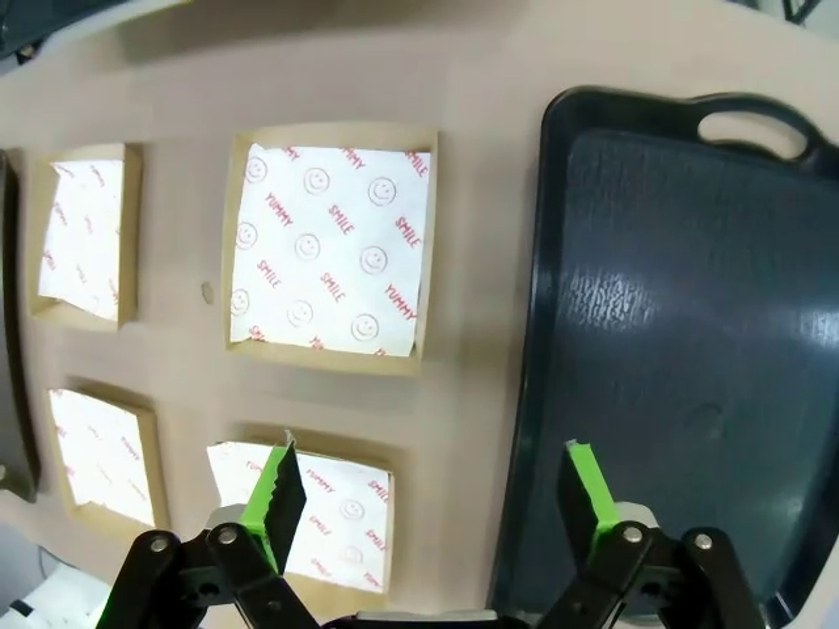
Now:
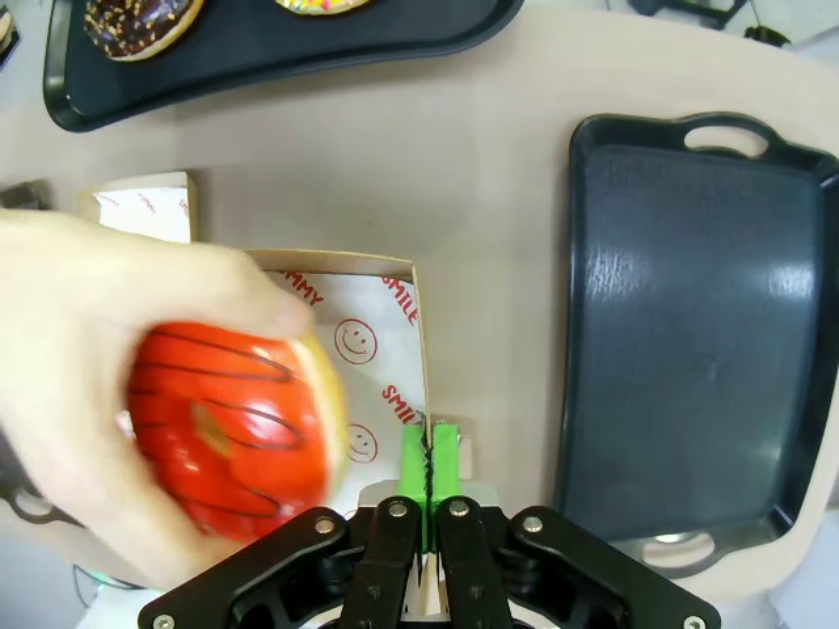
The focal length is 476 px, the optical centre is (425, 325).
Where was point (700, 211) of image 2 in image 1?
[716, 221]
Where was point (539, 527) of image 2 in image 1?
on the gripper
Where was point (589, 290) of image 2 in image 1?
[562, 308]
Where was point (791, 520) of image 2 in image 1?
[791, 611]
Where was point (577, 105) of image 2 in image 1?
[563, 79]
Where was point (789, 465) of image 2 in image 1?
[802, 545]
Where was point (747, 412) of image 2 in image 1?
[756, 479]
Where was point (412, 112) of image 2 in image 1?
[363, 82]
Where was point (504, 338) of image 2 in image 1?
[450, 359]
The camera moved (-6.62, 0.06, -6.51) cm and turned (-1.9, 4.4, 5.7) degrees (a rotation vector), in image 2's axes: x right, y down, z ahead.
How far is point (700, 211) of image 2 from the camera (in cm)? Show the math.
In image 1: (716, 221)
Lens distortion: too large to triangulate
Estimated depth ≈ 33.2 cm
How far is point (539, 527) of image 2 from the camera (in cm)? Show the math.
In image 1: it moves with the camera, so can't triangulate
Estimated depth ≈ 9.2 cm
